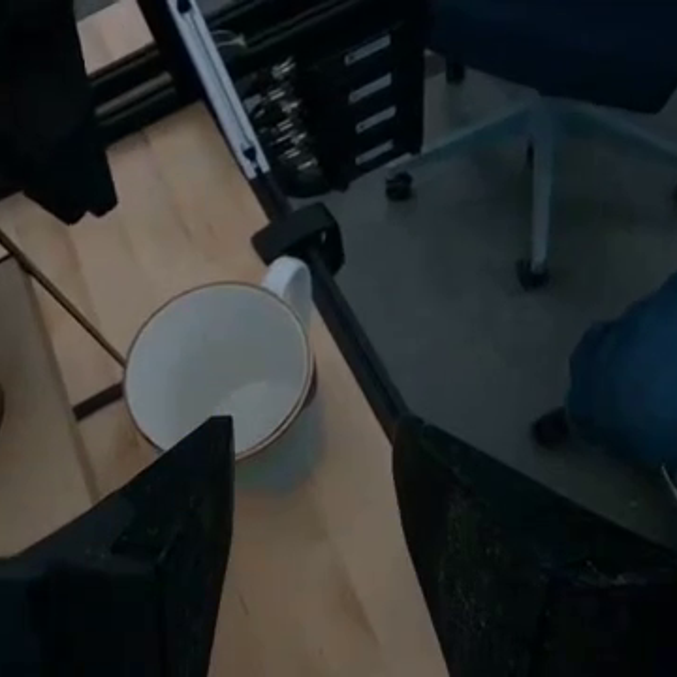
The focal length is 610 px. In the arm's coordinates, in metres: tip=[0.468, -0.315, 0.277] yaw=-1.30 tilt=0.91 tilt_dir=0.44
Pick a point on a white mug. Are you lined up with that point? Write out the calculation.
White mug: at (224, 369)
Going straight down, the gripper lands at: (394, 625)
Gap right in the picture ≈ -0.068 m
Gap up in the picture ≈ 0.108 m
Picture right, in the arm's axes = (cos(yaw), sin(yaw)) = (cos(-1.30), sin(-1.30)) = (0.267, -0.964)
Picture up, in the arm's axes = (-sin(yaw), cos(yaw)) = (0.964, 0.267)
Move = gap right · picture right + gap up · picture up = -0.068 · (0.267, -0.964) + 0.108 · (0.964, 0.267) = (0.086, 0.094) m
Target = tip + move = (0.468, -0.315) + (0.086, 0.094) = (0.554, -0.221) m
Length of the move = √(0.086² + 0.094²) = 0.127 m
Lined up (within 0.02 m)? 0.127 ≥ 0.02, so no
